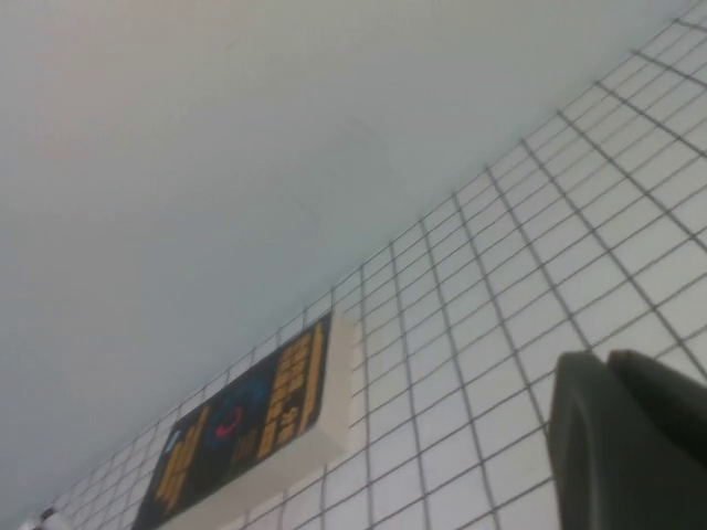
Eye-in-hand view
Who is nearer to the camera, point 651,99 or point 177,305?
That's point 651,99.
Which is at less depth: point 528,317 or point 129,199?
Point 528,317 is closer to the camera.
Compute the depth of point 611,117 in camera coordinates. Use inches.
Depth: 25 inches.
